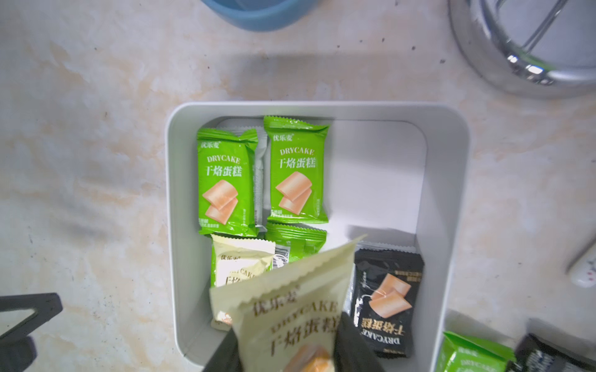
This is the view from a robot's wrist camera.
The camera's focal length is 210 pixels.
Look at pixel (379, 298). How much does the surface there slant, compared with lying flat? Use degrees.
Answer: 3
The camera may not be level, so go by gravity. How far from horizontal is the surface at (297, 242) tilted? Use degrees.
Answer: 32
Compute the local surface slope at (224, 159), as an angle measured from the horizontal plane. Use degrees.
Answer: 5
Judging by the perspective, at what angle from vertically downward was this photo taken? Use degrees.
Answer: 11
